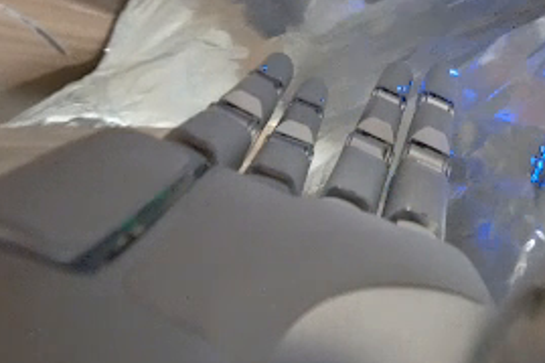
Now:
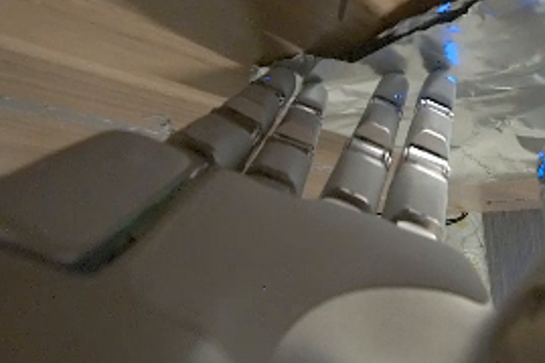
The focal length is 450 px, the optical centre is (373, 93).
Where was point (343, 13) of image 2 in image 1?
[55, 45]
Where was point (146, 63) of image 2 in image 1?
out of view
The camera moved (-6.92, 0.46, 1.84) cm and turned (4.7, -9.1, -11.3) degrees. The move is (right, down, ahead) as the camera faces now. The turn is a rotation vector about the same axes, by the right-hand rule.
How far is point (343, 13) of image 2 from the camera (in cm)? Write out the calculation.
In image 1: (55, 45)
Lens distortion: small, but non-square pixels can throw off triangulation
Depth ≈ 15.2 cm
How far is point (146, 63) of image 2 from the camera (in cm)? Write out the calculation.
In image 1: out of view, so can't triangulate
Depth ≈ 18.7 cm
